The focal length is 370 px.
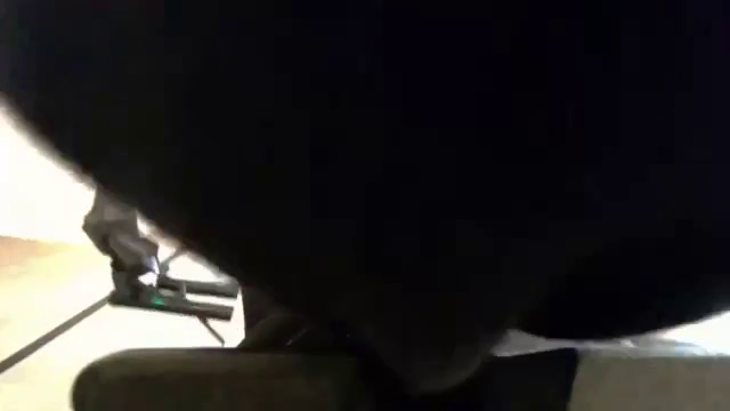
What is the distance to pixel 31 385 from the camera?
139.9cm

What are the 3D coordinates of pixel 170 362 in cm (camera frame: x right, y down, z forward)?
(-1.9, 1.5, 3.5)

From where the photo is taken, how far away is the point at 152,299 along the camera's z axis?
0.584 metres

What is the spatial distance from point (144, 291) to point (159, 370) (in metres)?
0.658

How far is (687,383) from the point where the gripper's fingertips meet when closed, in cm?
7.7

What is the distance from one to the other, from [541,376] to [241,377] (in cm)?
3.3

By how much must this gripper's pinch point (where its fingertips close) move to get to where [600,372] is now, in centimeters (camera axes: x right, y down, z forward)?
(1.2, -0.3, -7.4)

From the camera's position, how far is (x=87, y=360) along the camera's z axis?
1.514m

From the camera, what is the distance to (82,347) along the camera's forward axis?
5.201 feet

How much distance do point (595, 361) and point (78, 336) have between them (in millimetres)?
2182

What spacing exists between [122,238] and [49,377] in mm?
1406

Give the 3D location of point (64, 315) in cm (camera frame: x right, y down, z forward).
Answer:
(-150.7, 53.0, 179.8)

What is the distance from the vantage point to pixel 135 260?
22.00 inches

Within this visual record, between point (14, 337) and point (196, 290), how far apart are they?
5.683ft

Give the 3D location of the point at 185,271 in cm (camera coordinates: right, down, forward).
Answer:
(-31.5, 10.8, 62.6)

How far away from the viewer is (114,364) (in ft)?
0.114

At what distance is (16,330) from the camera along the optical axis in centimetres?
169.5

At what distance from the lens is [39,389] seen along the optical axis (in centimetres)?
137.7

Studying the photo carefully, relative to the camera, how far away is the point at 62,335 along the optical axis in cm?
166.2
